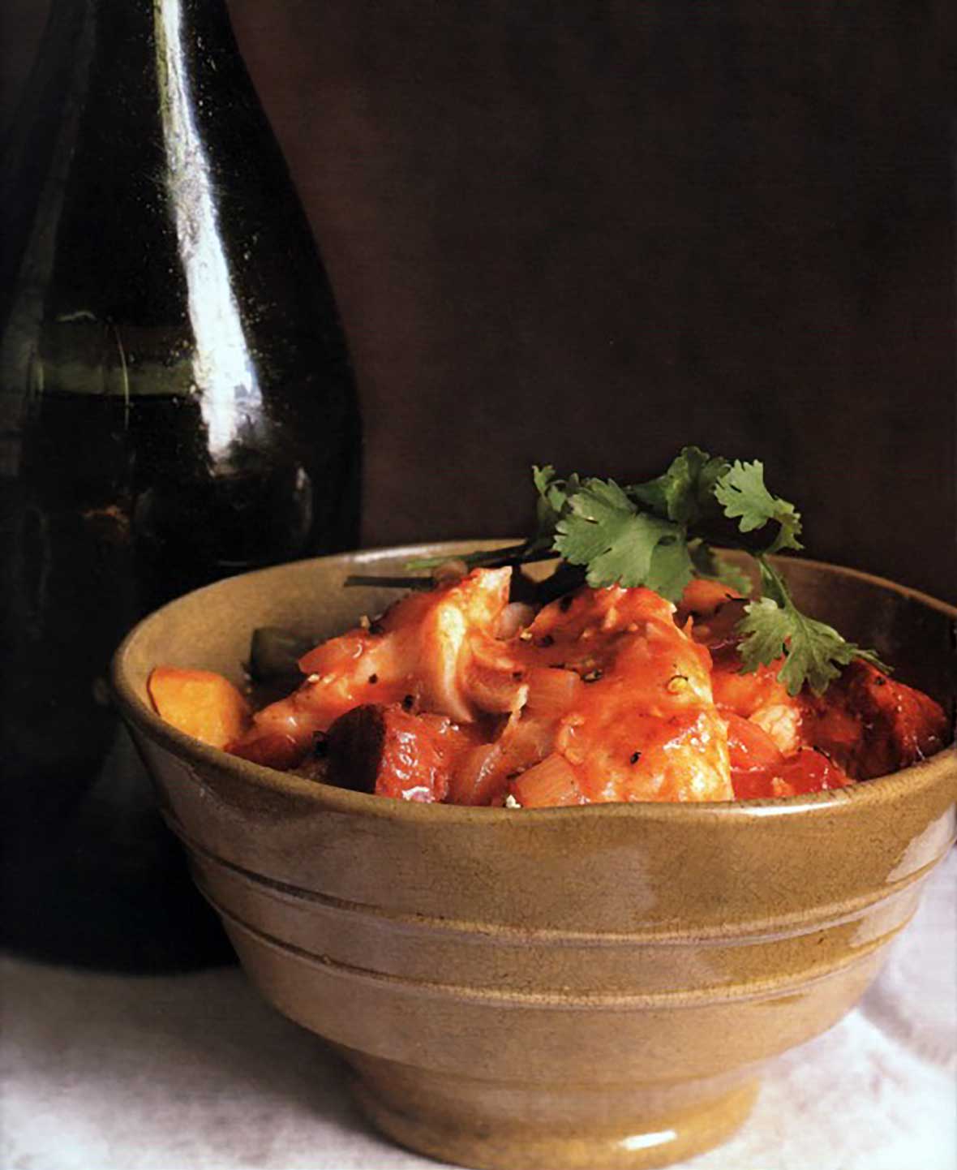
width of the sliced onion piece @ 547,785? Approximately 1 cm
